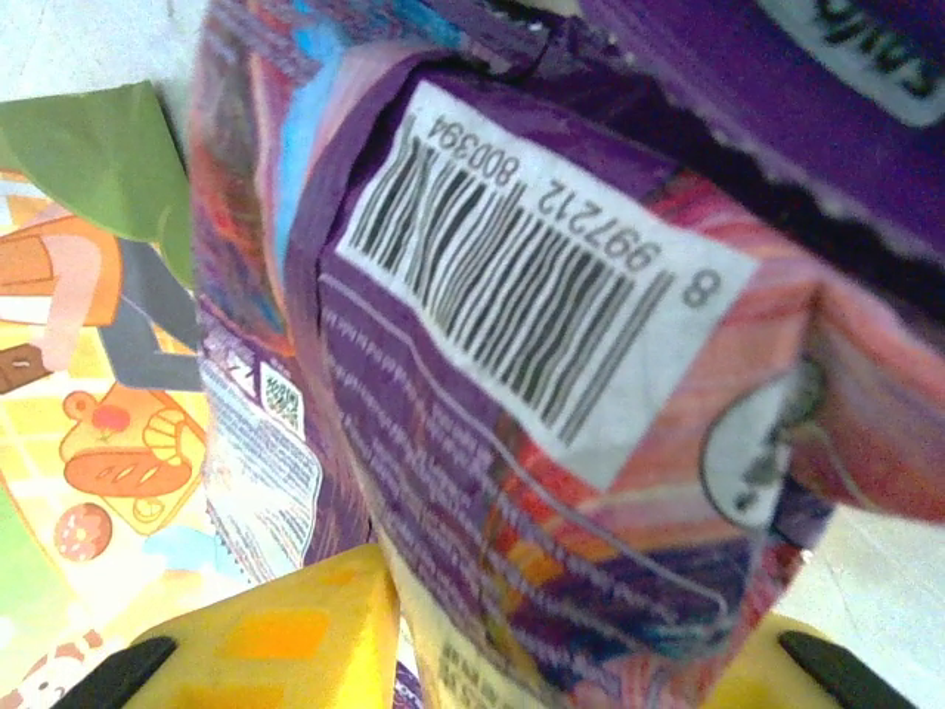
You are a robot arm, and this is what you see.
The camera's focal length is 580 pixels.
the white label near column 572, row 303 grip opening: 2 cm.
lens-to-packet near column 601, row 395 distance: 5 cm.
